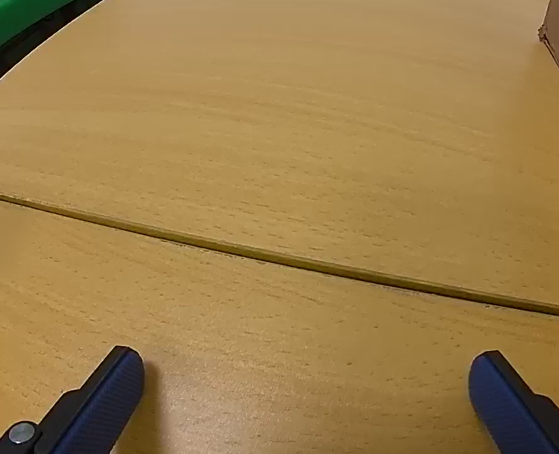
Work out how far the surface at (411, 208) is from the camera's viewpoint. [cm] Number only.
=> 14.4
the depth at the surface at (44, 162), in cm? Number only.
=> 17.9
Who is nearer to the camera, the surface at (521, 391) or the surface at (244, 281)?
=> surface at (521, 391)
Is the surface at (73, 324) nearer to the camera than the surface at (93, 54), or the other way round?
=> surface at (73, 324)
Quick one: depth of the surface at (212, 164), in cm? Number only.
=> 16.6
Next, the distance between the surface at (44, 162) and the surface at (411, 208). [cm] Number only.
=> 18.4
